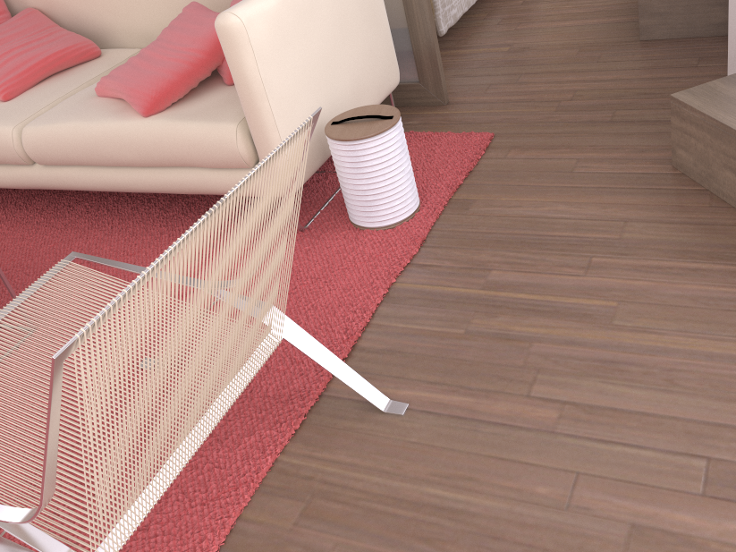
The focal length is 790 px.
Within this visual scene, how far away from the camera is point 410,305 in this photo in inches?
85.0

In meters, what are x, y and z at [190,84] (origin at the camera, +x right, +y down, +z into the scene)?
(-0.58, -0.62, 2.59)

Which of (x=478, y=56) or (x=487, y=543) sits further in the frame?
(x=478, y=56)

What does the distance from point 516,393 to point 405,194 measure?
35.0 inches

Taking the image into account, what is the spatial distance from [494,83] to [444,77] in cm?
25

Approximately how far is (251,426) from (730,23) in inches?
78.8

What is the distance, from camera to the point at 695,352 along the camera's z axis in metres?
1.76

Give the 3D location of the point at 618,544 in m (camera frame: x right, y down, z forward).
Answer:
(0.45, 0.48, 1.42)

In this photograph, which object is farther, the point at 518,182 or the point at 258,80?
the point at 518,182

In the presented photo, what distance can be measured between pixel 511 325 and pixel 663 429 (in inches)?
19.3

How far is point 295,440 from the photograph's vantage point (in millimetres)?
1837

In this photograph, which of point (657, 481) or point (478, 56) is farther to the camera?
point (478, 56)

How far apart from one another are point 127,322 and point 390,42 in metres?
2.13

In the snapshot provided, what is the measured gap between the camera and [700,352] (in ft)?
5.77

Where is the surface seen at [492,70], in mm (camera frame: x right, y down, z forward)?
(544, -900, 3434)

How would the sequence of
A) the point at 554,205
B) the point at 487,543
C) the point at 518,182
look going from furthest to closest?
the point at 518,182, the point at 554,205, the point at 487,543

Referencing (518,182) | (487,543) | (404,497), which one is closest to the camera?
(487,543)

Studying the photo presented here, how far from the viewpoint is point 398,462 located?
171 cm

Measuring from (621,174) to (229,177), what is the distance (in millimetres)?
1241

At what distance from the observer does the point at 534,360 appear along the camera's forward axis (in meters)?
1.87

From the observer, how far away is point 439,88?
10.5 ft

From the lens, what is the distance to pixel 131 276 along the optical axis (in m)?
2.62

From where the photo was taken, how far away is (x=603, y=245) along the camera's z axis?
85.8 inches
